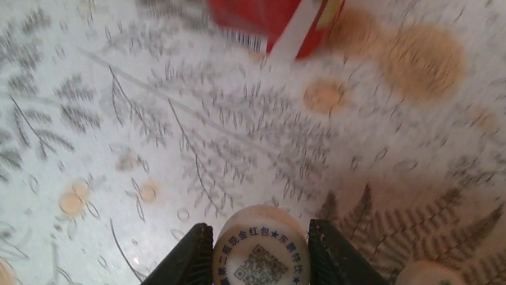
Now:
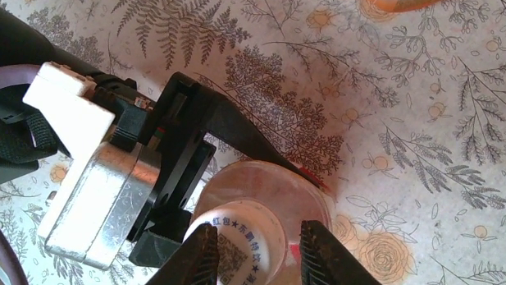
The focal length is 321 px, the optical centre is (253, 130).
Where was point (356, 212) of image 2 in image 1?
[374, 3]
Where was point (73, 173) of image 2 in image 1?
out of view
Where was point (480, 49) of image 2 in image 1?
out of view
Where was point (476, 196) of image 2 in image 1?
out of view
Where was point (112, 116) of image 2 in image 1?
out of view
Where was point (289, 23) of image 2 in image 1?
out of view
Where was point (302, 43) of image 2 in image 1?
out of view
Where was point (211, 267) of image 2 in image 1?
on the gripper
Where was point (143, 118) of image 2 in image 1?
out of view
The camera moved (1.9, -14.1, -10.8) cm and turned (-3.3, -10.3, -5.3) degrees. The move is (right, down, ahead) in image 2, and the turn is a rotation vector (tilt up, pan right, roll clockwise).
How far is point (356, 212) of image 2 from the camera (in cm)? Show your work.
Match in image 1: (374, 3)
Lens distortion: small
Corrected for the turn = (374, 3) rotated by (3.3, 10.3, 5.3) degrees = (464, -16)
Shift in y = -16 - 212 = -228 px
Pixels from centre = -16 - 130 = -146 px
Depth = (focal length * move down - pixels from centre * move ahead) / shift = (321 * (-14.1) - (-146) * (-10.8)) / (-228) = (-4526.1 - 1576.8) / (-228) = -6102.9 / (-228) = 26.8 cm
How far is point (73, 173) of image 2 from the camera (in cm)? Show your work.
Match in image 1: out of view, so can't triangulate
Estimated depth ≈ 11.2 cm
